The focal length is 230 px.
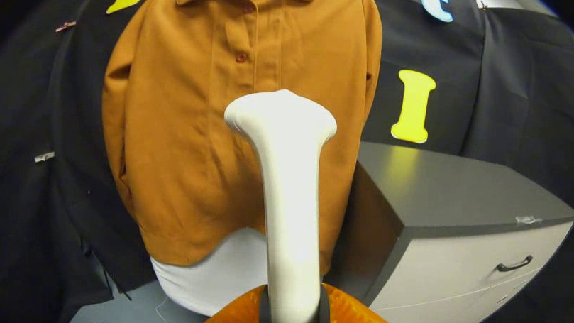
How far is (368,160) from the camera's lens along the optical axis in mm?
346

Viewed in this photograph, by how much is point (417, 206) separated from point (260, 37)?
0.32m

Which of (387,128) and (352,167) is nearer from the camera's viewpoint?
(352,167)

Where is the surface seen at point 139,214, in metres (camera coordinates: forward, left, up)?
(0.333, 0.257, -0.096)

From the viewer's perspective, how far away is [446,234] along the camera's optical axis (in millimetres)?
175

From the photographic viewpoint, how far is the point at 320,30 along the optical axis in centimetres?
29.1

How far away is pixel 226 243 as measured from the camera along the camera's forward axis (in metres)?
0.36

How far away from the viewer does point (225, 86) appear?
30.6cm

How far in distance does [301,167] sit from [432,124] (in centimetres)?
90.6

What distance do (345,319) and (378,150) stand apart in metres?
0.39

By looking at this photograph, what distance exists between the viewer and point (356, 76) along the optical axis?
0.31 meters

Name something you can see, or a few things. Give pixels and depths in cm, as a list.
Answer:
- brown shirt (206,107): 31.2 cm
- grey drawer cabinet (462,235): 17.5 cm

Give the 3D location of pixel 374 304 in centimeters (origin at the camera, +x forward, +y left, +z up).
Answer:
(22.0, -10.8, -19.9)

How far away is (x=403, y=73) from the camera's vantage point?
2.396 feet

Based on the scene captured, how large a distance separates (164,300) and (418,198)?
1.52 metres

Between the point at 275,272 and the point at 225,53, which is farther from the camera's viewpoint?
the point at 225,53

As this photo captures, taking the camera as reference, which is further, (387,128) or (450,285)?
(387,128)

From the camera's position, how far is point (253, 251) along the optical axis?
0.36m
